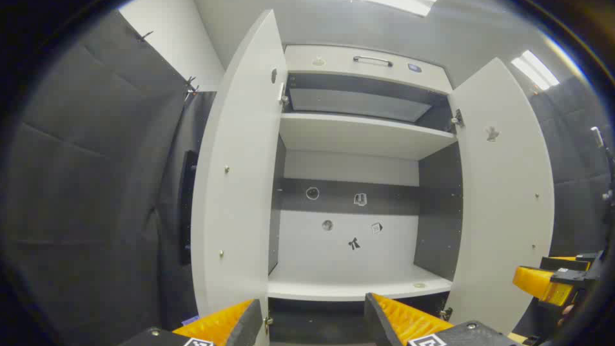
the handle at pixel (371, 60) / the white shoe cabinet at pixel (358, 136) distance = 11.9 inches
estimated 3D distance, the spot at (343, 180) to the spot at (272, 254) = 13.7 inches
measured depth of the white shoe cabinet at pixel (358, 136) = 22.1 inches
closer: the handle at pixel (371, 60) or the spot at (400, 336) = the spot at (400, 336)
